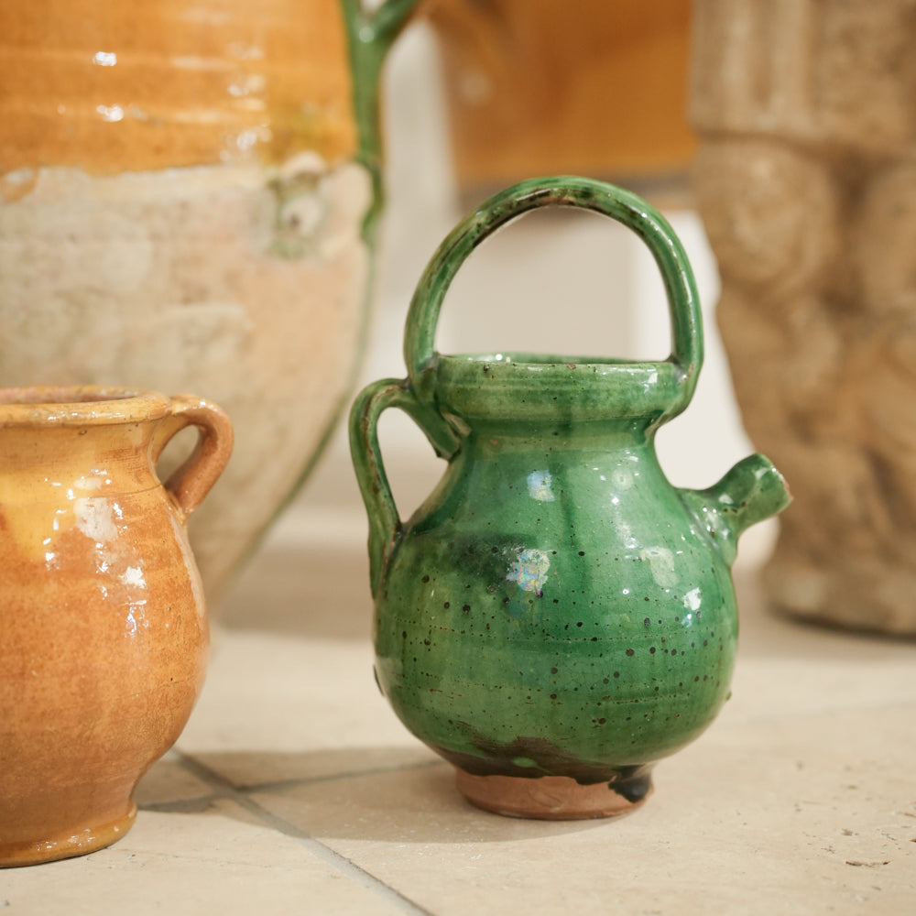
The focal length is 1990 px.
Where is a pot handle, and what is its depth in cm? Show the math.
Location: (561, 197)
Opposite edges: (429, 266), (690, 268)
Apparent span = √((690 − 429)² + (268 − 266)²) = 261 px
True span ≈ 10.2 cm
Distance = focal length × true span / apparent span = 1990 × 10.2 / 261 = 77.8 cm
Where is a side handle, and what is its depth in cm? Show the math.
Location: (376, 466)
Opposite edges: (374, 594), (396, 380)
Apparent span = √((396 − 374)² + (594 − 380)²) = 215 px
True span ≈ 8.6 cm
Distance = focal length × true span / apparent span = 1990 × 8.6 / 215 = 79.6 cm
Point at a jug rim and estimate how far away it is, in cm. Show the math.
Location: (554, 387)
Opposite edges: (428, 380), (679, 391)
Apparent span = √((679 − 428)² + (391 − 380)²) = 251 px
True span ≈ 9.6 cm
Distance = focal length × true span / apparent span = 1990 × 9.6 / 251 = 76.1 cm
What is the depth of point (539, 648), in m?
0.740
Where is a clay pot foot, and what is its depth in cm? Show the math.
Location: (551, 797)
Opposite edges: (460, 791), (645, 799)
Apparent span = √((645 − 460)² + (799 − 791)²) = 185 px
True span ≈ 7.3 cm
Distance = focal length × true span / apparent span = 1990 × 7.3 / 185 = 78.5 cm
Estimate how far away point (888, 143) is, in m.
1.053
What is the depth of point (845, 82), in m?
1.051
